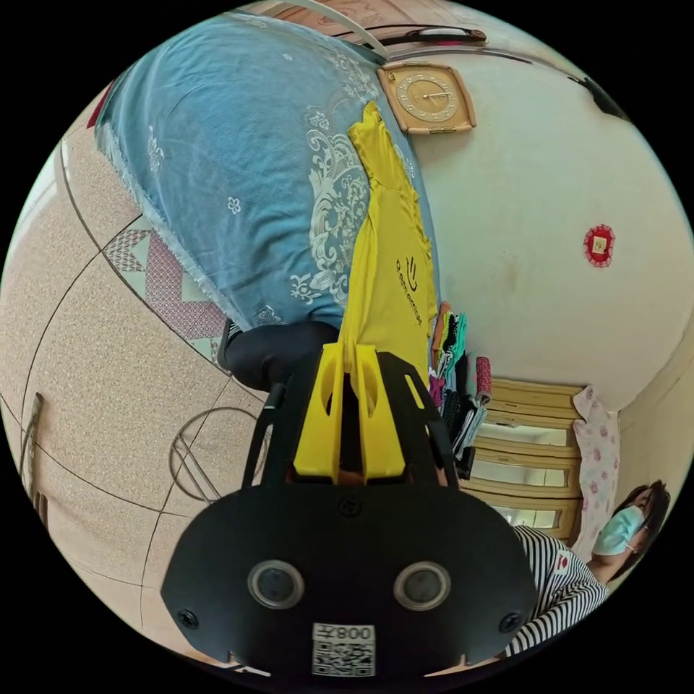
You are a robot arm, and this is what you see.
Prompt: Need to know if the point at [191, 468] is further from the camera than the point at [319, 285]. Answer yes or no.
Response: yes

Prompt: For this image, determine the depth of the point at [243, 410].
Response: around 954 millimetres

Prompt: delta depth the point at [479, 494] vs the point at [491, 233]?
Response: around 536 millimetres

Prompt: Do you think the point at [460, 309] or the point at [411, 190] is closer to the camera?
Response: the point at [411, 190]

Prompt: Give the 3D distance separating the point at [460, 309] and the point at [479, 494].
Response: around 2032 millimetres

Prompt: How long would a straight line from the point at [491, 233] to the point at [319, 285] be?
Response: around 1502 millimetres

